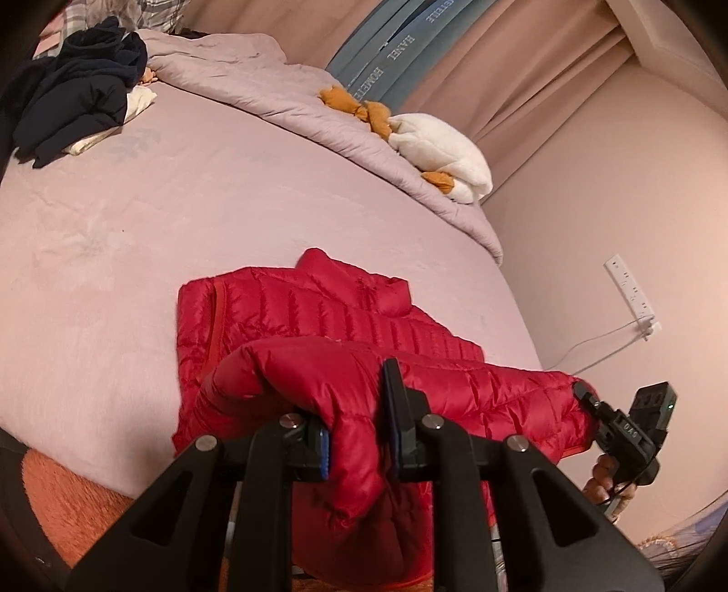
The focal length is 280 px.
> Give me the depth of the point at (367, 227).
58.6 centimetres
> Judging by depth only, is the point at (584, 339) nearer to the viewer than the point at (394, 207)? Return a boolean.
false
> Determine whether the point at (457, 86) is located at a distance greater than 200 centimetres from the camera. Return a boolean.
false
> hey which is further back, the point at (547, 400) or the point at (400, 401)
the point at (547, 400)
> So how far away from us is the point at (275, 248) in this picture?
39.0 centimetres
